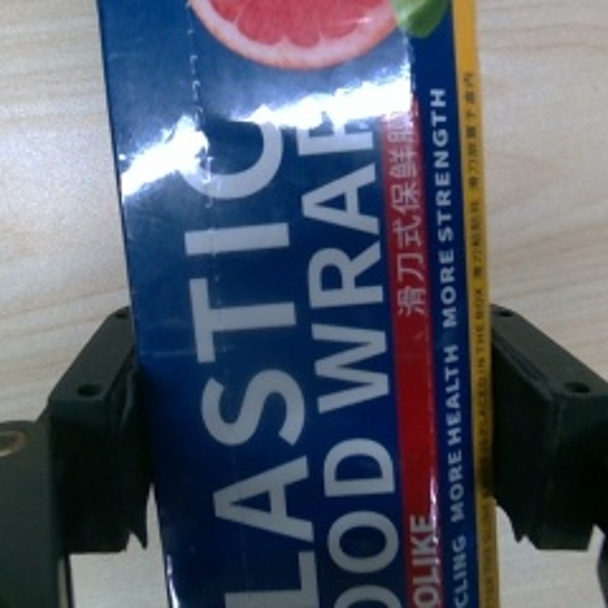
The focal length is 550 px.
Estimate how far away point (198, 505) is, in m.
0.080
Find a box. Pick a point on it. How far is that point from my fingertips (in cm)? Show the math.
Where the fingertips would meet: pixel (303, 340), depth ≈ 11.4 cm
Box: pixel (295, 107), depth ≈ 7.3 cm
Ahead = object depth - fingertip depth = 7.3 - 11.4 = -4.1 cm
Right of the fingertips ≈ -0.4 cm
Down from the fingertips ≈ -3.4 cm
Straight-line distance = √(ahead² + right² + down²) = √((-4.1)² + (-0.4)² + (-3.4)²) = 5.3 cm
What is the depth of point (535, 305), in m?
0.135
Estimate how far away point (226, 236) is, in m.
0.075
